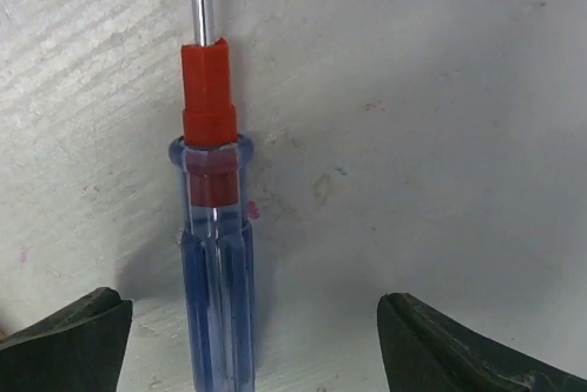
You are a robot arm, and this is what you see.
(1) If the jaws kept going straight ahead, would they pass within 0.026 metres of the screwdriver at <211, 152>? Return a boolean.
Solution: False
